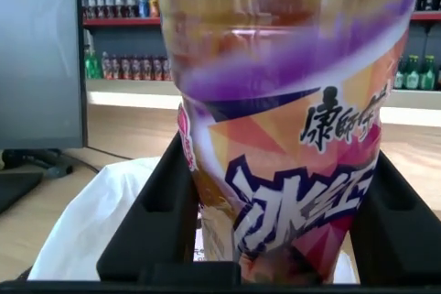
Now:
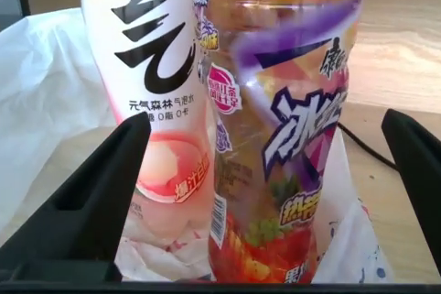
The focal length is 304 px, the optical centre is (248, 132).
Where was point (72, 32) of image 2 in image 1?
[137, 174]
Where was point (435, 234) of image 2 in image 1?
on the gripper
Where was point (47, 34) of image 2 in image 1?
[120, 177]
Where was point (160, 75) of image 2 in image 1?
hidden
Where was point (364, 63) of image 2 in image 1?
hidden
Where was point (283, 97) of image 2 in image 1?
moved
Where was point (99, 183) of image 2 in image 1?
on the gripper
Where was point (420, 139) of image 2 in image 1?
on the gripper
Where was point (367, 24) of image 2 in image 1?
hidden
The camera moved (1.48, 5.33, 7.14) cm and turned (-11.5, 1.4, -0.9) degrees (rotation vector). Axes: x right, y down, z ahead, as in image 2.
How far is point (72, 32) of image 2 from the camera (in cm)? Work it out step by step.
In image 1: (137, 174)
Lens distortion: small
Without the rotation = (137, 174) rotated by (11.5, -1.4, 0.9) degrees = (129, 111)
Parallax in y = 111 − 32 = 79 px
Pixels from centre = 111 − 132 = -21 px
Depth = (focal length × move down − pixels from centre × move ahead) ÷ parallax = (304 × 5.33 − (-21) × 7.14) ÷ 79 = (1620.32 − (-149.94)) ÷ 79 = 1770.26 ÷ 79 = 22.4 cm
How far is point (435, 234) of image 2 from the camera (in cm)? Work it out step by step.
In image 1: it moves with the camera, so can't triangulate
Estimated depth ≈ 8.9 cm
